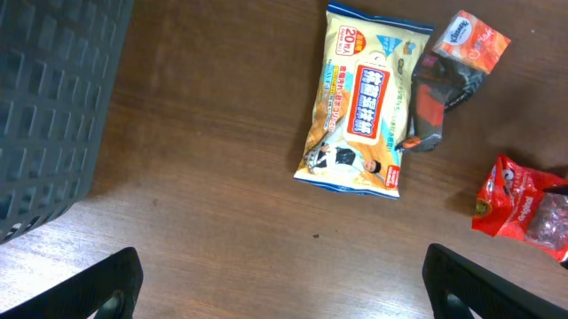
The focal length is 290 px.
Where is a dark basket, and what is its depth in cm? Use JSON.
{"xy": [62, 35], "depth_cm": 24.5}
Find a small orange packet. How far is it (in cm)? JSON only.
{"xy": [470, 43], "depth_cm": 35.7}
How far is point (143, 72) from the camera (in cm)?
37.3
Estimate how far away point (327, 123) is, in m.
0.351
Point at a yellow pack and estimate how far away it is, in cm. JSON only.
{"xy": [350, 164], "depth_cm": 35.0}
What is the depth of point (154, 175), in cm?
37.6
